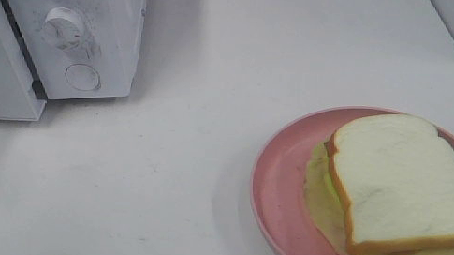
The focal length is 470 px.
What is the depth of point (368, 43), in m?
0.591
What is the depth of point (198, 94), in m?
0.543
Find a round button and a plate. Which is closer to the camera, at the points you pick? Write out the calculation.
Round button: at (80, 76), depth ≈ 49.7 cm
Plate: at (286, 226), depth ≈ 41.2 cm
Depths: 41.2 < 49.7
Answer: plate
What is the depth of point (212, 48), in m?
0.599
